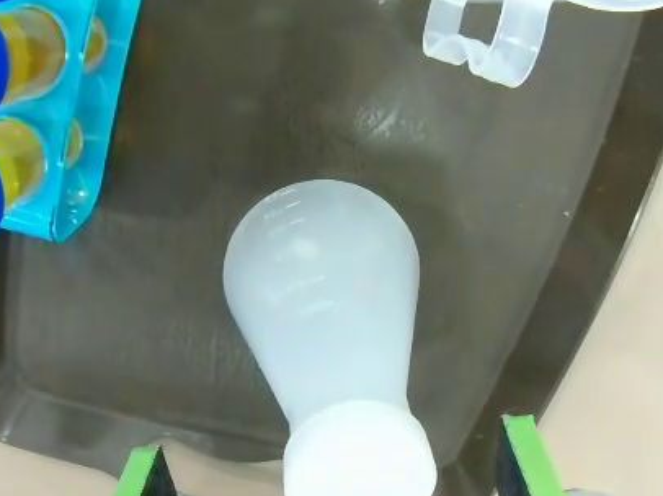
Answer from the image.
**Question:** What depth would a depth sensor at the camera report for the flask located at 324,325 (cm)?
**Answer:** 17.0 centimeters

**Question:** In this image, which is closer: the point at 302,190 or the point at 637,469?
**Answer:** the point at 302,190

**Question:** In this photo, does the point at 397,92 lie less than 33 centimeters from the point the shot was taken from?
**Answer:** yep

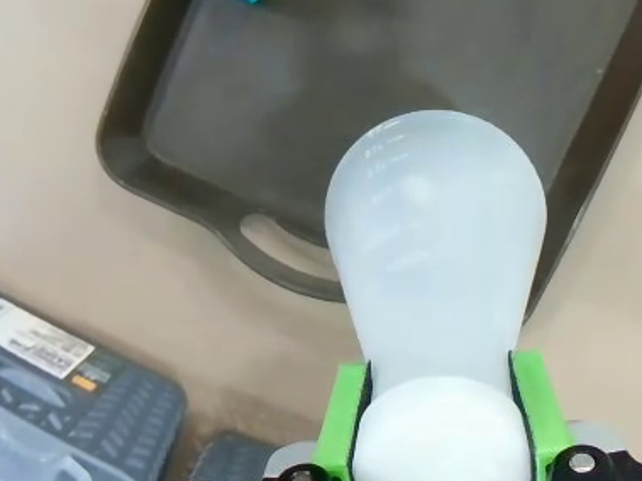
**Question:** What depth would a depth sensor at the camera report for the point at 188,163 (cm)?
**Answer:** 38.0 centimeters

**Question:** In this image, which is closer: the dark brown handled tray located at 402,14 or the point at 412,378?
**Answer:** the point at 412,378

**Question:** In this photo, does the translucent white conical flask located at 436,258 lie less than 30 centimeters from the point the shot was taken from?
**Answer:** yep

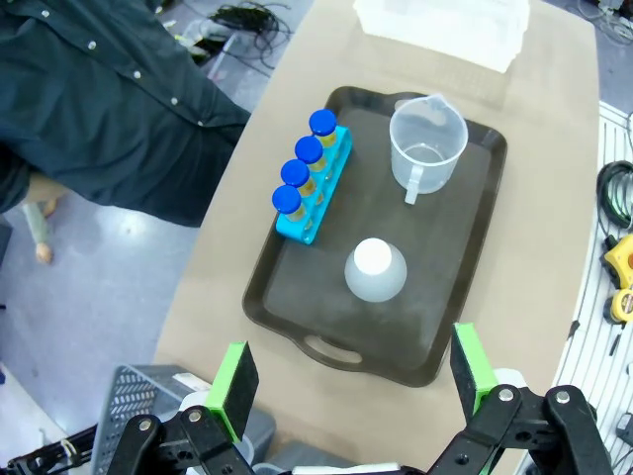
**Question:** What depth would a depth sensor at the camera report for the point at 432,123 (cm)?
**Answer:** 45.7 centimeters

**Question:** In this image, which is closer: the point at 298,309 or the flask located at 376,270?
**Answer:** the flask located at 376,270

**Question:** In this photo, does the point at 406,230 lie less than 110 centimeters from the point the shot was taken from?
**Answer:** yep

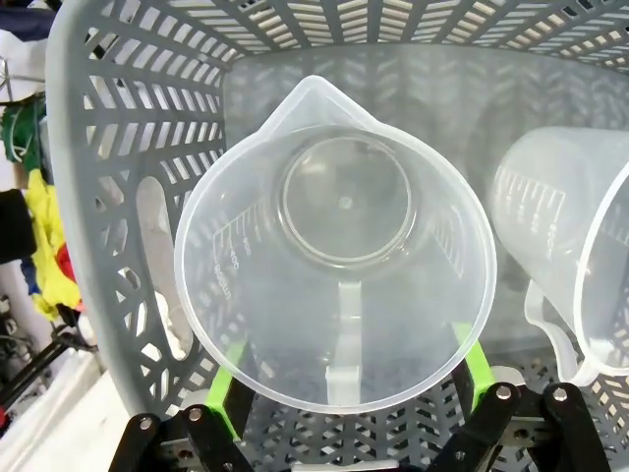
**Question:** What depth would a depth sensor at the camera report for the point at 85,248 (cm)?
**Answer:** 10.1 centimeters

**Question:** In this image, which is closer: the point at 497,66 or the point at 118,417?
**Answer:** the point at 497,66

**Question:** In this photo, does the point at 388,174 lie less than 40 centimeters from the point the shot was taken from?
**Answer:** yep

